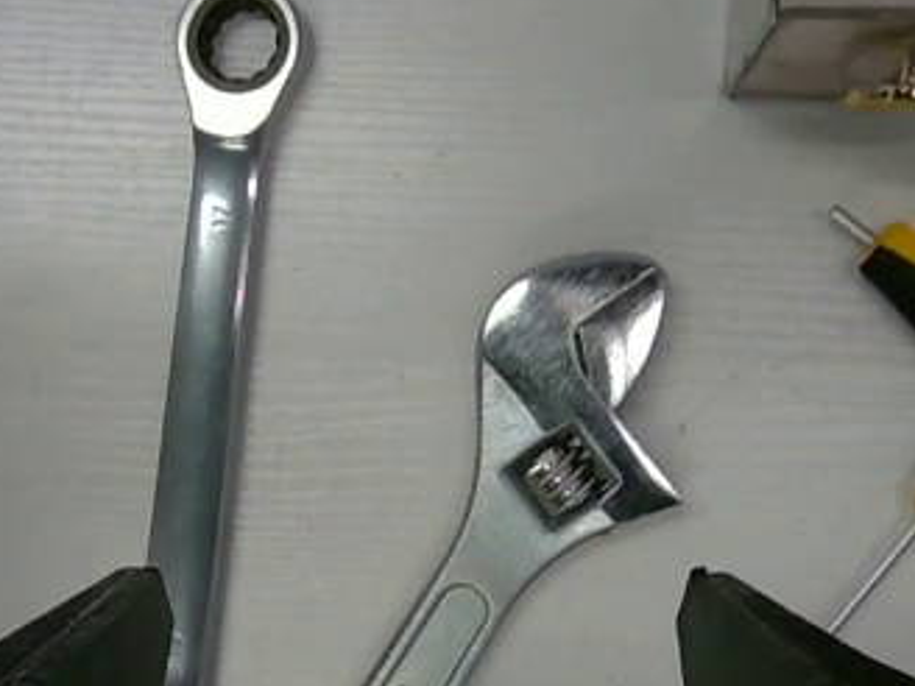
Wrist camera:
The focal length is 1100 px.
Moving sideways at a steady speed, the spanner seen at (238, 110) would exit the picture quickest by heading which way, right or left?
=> Left
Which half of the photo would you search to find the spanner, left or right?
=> Left
